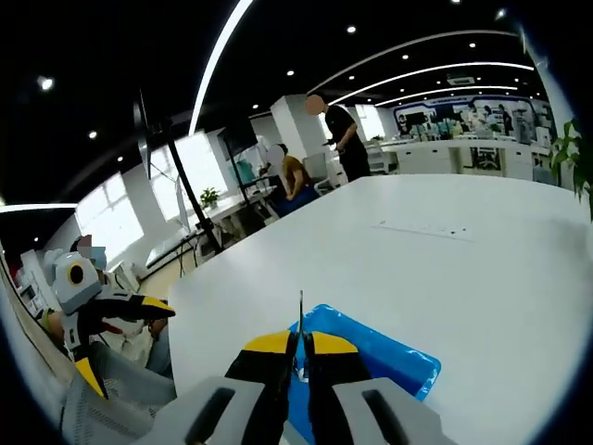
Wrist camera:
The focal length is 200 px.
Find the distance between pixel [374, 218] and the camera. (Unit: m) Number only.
0.540

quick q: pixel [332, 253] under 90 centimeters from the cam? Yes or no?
yes

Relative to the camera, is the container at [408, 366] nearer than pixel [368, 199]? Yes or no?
yes

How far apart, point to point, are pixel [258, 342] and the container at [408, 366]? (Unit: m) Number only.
0.154

